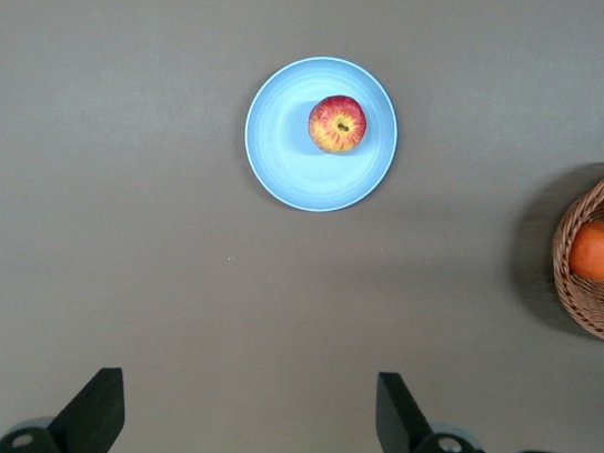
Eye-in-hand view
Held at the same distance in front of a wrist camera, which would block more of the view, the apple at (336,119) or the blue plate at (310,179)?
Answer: The blue plate.
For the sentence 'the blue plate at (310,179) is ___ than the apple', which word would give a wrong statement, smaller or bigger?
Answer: Smaller.
